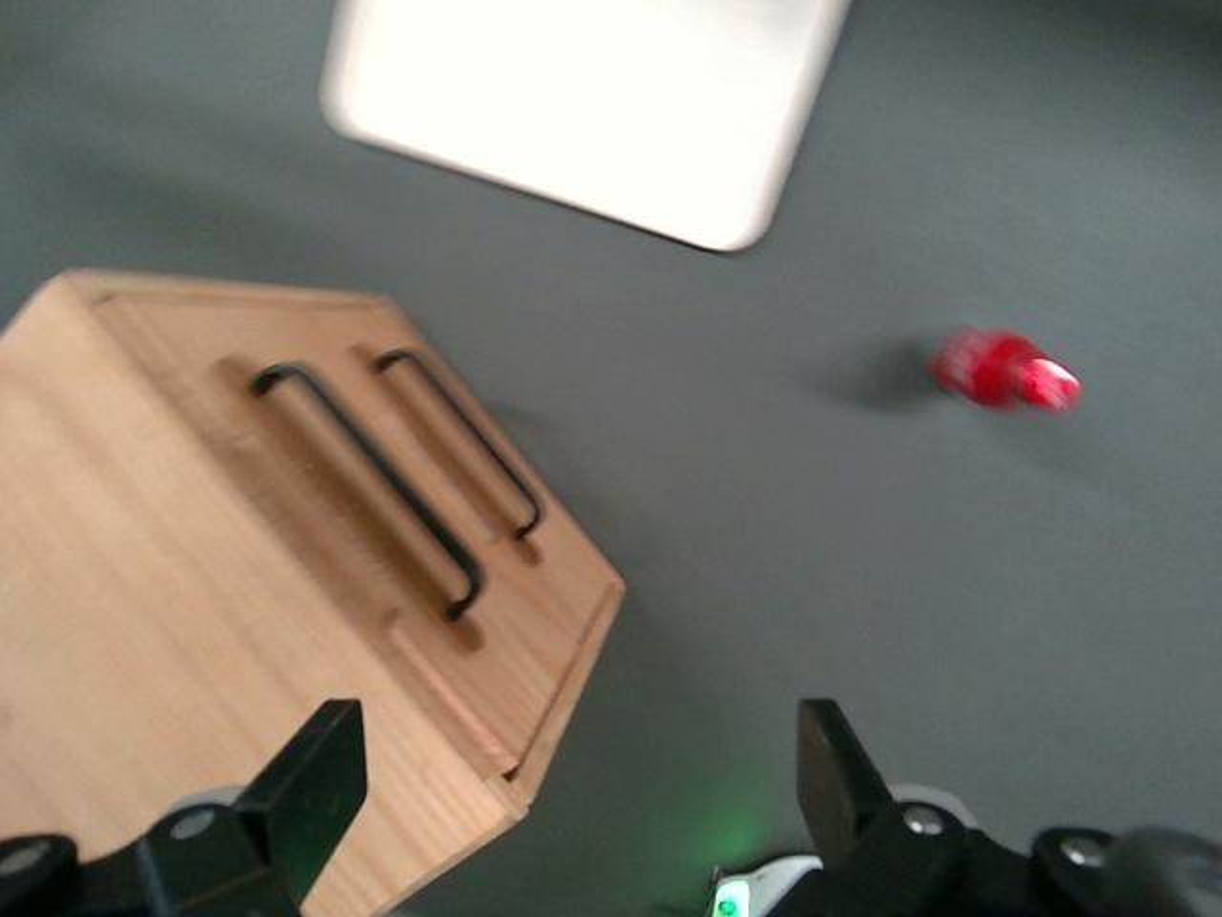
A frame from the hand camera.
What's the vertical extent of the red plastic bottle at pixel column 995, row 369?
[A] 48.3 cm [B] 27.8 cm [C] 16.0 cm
C
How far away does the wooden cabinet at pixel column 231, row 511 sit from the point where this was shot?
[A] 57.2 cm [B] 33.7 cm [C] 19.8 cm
B
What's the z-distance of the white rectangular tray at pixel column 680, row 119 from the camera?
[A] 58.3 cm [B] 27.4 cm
A
